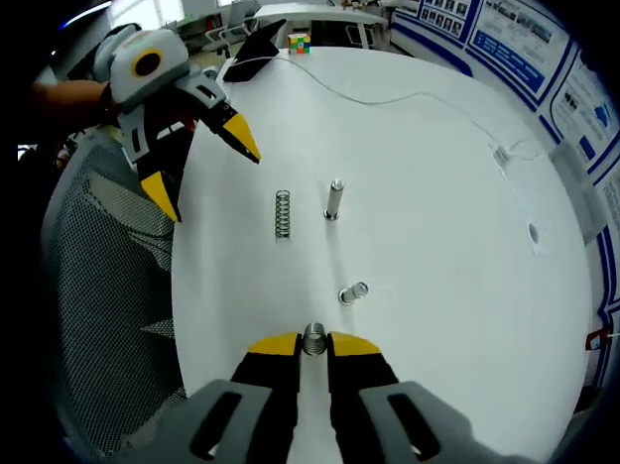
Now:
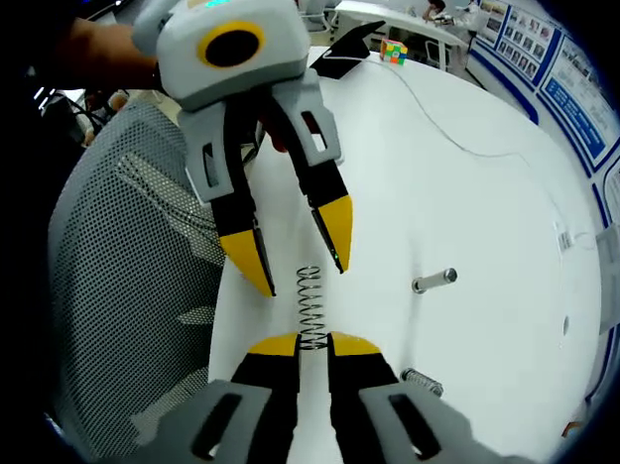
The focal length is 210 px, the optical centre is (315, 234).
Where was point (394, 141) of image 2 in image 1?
[296, 114]
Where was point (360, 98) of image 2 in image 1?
[267, 91]
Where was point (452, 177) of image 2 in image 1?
[353, 127]
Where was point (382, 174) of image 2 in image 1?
[286, 141]
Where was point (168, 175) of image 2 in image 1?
[124, 184]
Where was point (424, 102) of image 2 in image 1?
[326, 78]
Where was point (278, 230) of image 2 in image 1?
[210, 204]
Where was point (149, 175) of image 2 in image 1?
[111, 186]
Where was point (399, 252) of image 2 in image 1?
[308, 192]
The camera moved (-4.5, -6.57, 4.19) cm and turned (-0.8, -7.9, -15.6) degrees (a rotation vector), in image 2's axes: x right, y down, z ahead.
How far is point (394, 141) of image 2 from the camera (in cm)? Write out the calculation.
Same point in image 1: (296, 114)
Lens distortion: too large to triangulate
Depth by eye ≈ 25.4 cm
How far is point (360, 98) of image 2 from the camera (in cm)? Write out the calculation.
Same point in image 1: (267, 91)
Lens distortion: too large to triangulate
Depth by eye ≈ 29.3 cm
